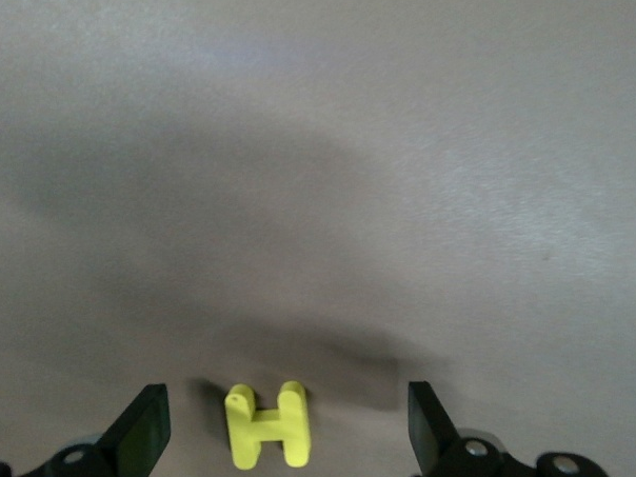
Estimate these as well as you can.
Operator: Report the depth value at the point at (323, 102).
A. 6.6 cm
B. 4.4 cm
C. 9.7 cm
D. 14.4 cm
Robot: D
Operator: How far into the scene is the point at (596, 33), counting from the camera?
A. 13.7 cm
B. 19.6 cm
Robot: A
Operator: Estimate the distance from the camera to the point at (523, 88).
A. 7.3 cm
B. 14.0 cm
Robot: B
